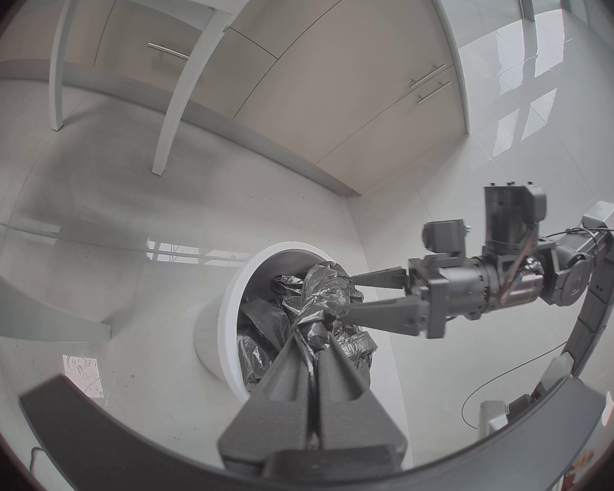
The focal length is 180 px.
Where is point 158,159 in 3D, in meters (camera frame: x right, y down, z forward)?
(-0.341, -0.191, 0.324)

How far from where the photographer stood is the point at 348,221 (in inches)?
39.95

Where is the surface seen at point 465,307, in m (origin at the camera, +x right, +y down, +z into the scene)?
(0.142, 0.058, 0.129)

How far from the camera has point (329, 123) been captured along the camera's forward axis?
555 mm

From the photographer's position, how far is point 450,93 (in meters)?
0.439

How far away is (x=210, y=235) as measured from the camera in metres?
0.424

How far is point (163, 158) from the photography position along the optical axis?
0.328 metres

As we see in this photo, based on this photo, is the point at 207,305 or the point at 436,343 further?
the point at 436,343

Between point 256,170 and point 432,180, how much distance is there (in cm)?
81.0

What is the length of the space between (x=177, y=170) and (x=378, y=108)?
0.661 meters

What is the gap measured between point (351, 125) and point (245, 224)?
505 mm

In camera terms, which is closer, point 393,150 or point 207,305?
point 207,305

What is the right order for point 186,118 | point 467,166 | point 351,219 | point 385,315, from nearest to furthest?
point 385,315, point 186,118, point 467,166, point 351,219

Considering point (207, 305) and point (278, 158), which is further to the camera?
point (278, 158)

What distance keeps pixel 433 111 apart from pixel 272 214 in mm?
747

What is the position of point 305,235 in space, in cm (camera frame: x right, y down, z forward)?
(-0.5, -3.7, 69.3)

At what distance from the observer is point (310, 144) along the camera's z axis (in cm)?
63.3

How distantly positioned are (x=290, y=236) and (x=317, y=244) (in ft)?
0.441

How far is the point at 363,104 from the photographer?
0.497 m

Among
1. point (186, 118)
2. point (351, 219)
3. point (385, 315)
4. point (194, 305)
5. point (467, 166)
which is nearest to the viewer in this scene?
point (385, 315)

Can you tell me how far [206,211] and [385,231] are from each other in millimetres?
826

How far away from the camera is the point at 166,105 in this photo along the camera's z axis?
0.393 m

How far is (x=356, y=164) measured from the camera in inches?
30.53
